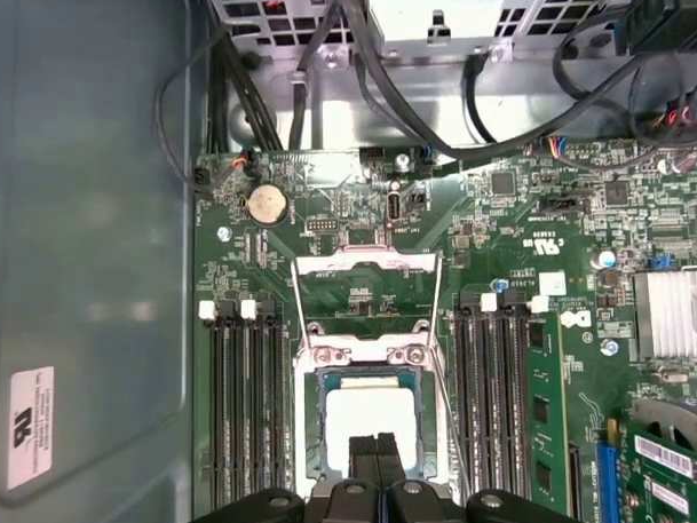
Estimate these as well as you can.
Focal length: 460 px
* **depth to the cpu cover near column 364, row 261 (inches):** 9.1
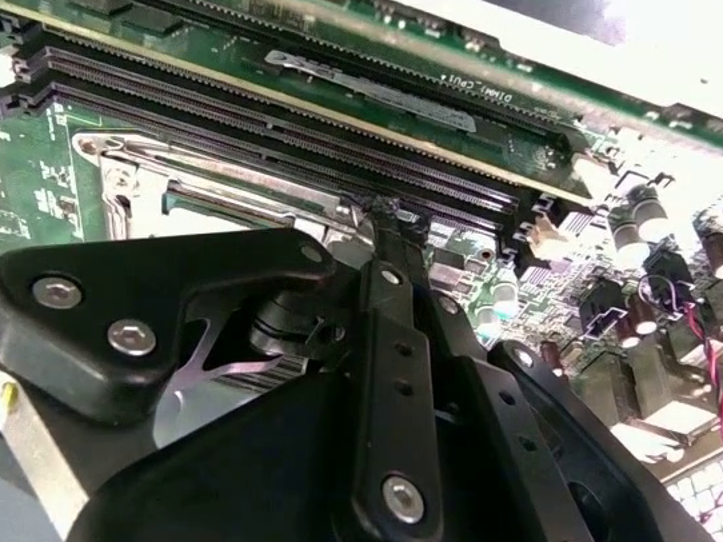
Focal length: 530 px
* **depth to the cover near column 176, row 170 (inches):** 6.1
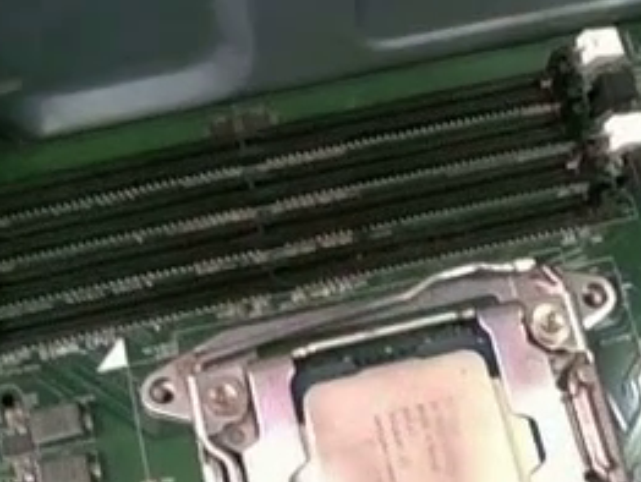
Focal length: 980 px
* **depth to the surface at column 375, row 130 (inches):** 8.6
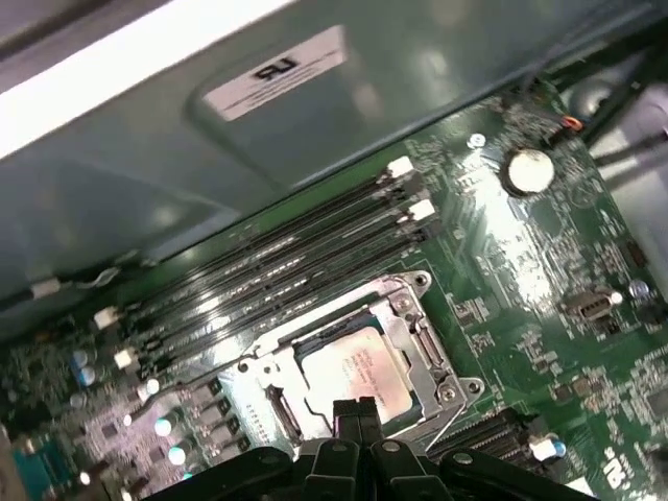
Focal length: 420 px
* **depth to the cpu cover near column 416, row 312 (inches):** 7.4
